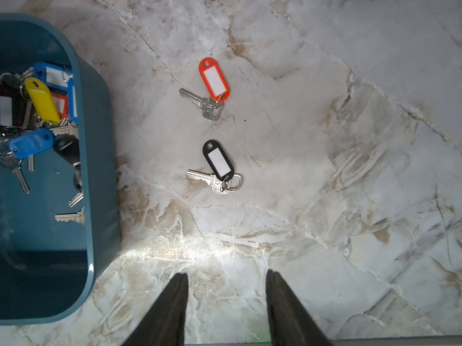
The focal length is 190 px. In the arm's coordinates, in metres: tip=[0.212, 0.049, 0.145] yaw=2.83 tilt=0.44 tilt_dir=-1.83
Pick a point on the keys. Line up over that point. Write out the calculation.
Keys: pixel (41, 99)
Going straight down, the gripper lands at: (231, 215)
Error right in the picture ≈ -0.200 m
Error up in the picture ≈ 0.117 m
Picture right, in the arm's axes = (cos(yaw), sin(yaw)) = (cos(2.83), sin(2.83)) = (-0.952, 0.307)
Picture up, in the arm's axes = (-sin(yaw), cos(yaw)) = (-0.307, -0.952)
Move = error right * picture right + error up * picture up = -0.200 * (-0.952, 0.307) + 0.117 * (-0.307, -0.952) = (0.154, -0.173) m
Target = tip + move = (0.212, 0.049) + (0.154, -0.173) = (0.366, -0.124) m
Length of the move = sqrt(0.154^2 + (-0.173)^2) = 0.232 m
Lined up before moving (within 0.02 m)? 0.232 >= 0.02, so no
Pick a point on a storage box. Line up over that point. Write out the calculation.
Storage box: pixel (98, 150)
Going straight down, the gripper lands at: (231, 215)
Error right in the picture ≈ -0.126 m
Error up in the picture ≈ 0.067 m
Picture right, in the arm's axes = (cos(yaw), sin(yaw)) = (cos(2.83), sin(2.83)) = (-0.952, 0.307)
Picture up, in the arm's axes = (-sin(yaw), cos(yaw)) = (-0.307, -0.952)
Move = error right * picture right + error up * picture up = -0.126 * (-0.952, 0.307) + 0.067 * (-0.307, -0.952) = (0.099, -0.102) m
Target = tip + move = (0.212, 0.049) + (0.099, -0.102) = (0.311, -0.053) m
Length of the move = sqrt(0.099^2 + (-0.102)^2) = 0.142 m
Lined up before moving (within 0.02 m)? 0.142 >= 0.02, so no
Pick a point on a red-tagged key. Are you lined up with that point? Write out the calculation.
Red-tagged key: pixel (214, 79)
Going straight down, the gripper lands at: (231, 215)
Error right in the picture ≈ -0.021 m
Error up in the picture ≈ 0.144 m
Picture right, in the arm's axes = (cos(yaw), sin(yaw)) = (cos(2.83), sin(2.83)) = (-0.952, 0.307)
Picture up, in the arm's axes = (-sin(yaw), cos(yaw)) = (-0.307, -0.952)
Move = error right * picture right + error up * picture up = -0.021 * (-0.952, 0.307) + 0.144 * (-0.307, -0.952) = (-0.024, -0.144) m
Target = tip + move = (0.212, 0.049) + (-0.024, -0.144) = (0.188, -0.095) m
Length of the move = sqrt((-0.024)^2 + (-0.144)^2) = 0.146 m
Lined up (within 0.02 m)? 0.146 >= 0.02, so no
